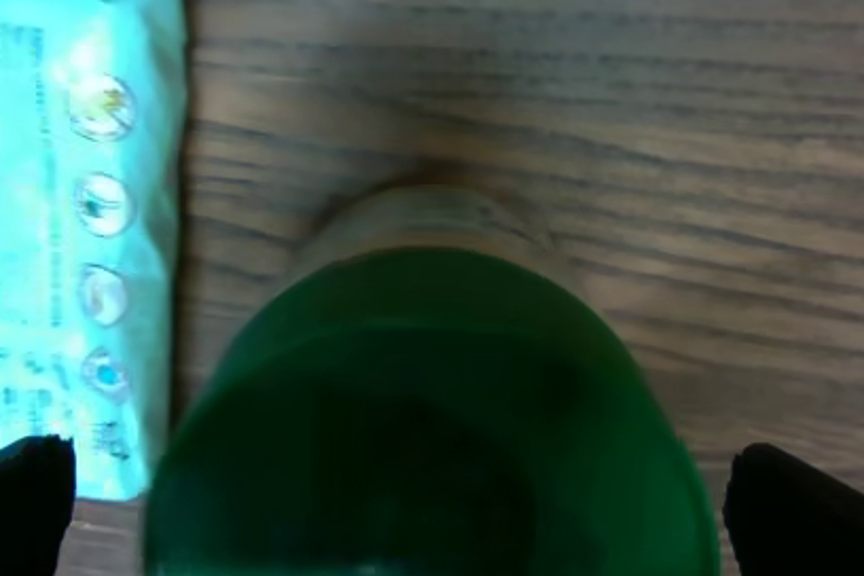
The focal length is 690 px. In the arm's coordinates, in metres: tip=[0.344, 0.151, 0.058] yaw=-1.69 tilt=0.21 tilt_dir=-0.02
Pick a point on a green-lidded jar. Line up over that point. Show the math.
Green-lidded jar: pixel (424, 460)
Going straight down, the gripper lands at: (409, 315)
Offset right in the image ~ 0.003 m
Offset up in the image ~ 0.019 m (as if seen from straight overhead; perspective puts the point's pixel below the landing spot)
Image right, in the arm's axes = (cos(yaw), sin(yaw)) = (cos(-1.69), sin(-1.69)) = (-0.119, -0.993)
Image up, in the arm's axes = (-sin(yaw), cos(yaw)) = (0.993, -0.119)
Move = offset right * image right + offset up * image up = 0.003 * (-0.119, -0.993) + 0.019 * (0.993, -0.119) = (0.019, -0.005) m
New position = tip + move = (0.344, 0.151) + (0.019, -0.005) = (0.363, 0.146) m
Distance to move = sqrt(0.019**2 + (-0.005)**2) = 0.01965 m
Lined up already (within 0.02 m)? 0.01965 < 0.02, so yes
